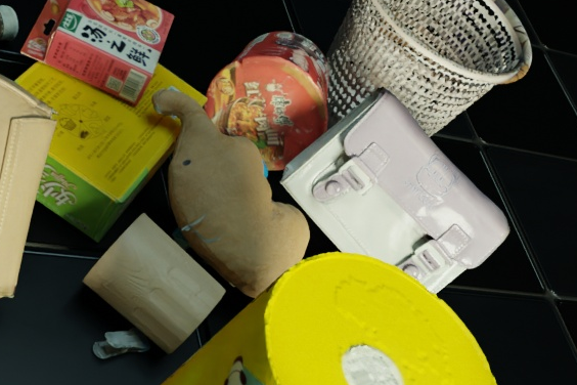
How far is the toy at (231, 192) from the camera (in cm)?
91.3
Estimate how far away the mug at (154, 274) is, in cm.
86.7
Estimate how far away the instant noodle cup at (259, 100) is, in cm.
105.4
